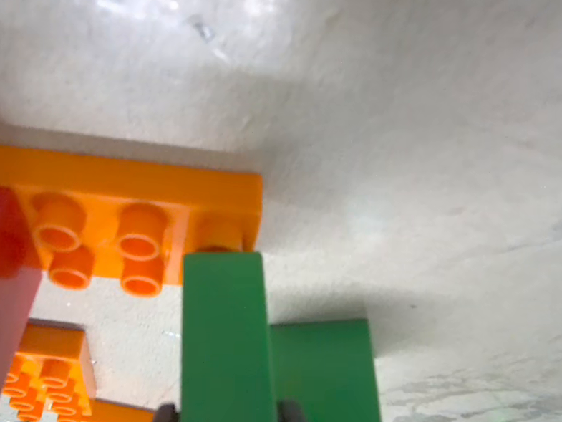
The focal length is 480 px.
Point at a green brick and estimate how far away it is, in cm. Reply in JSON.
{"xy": [228, 370], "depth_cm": 8.0}
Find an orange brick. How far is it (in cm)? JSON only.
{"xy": [111, 183], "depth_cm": 9.7}
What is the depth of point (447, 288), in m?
0.132
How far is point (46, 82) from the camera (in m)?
0.086
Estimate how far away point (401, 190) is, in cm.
10.2
